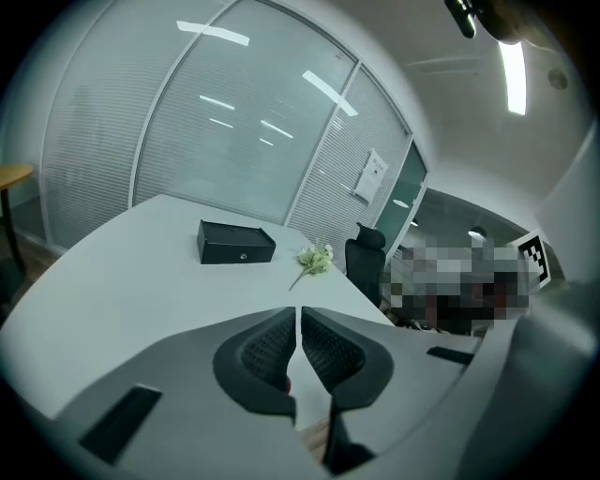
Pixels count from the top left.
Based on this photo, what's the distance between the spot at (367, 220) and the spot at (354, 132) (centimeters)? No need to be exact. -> 99
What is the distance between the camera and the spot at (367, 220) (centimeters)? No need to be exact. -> 163
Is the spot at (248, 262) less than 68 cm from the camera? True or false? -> True
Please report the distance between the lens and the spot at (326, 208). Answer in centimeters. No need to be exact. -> 126
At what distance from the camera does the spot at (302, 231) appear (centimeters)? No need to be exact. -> 125
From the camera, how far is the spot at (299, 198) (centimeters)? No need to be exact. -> 110
